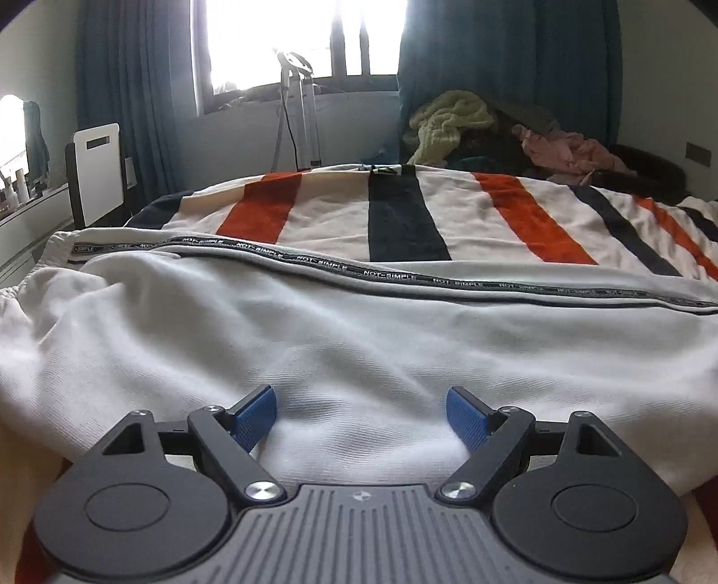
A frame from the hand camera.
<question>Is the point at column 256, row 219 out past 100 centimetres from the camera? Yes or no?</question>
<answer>No.</answer>
